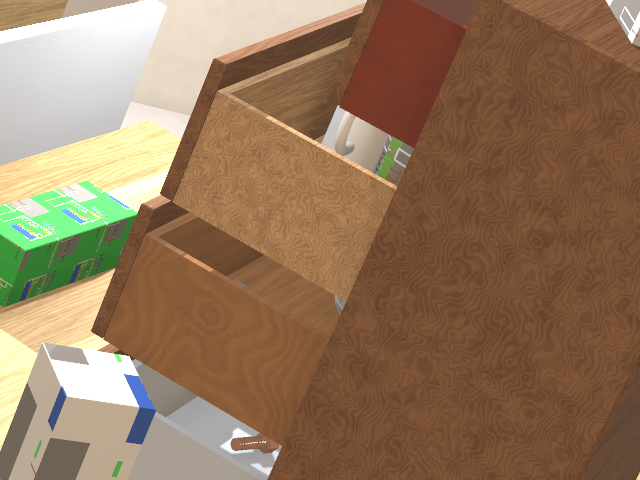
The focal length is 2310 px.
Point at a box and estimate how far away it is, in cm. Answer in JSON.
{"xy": [59, 239], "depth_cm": 222.9}
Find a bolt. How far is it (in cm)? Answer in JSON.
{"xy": [254, 443], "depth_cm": 210.1}
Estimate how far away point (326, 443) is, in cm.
181.3
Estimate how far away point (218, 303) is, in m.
1.844
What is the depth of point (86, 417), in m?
1.705
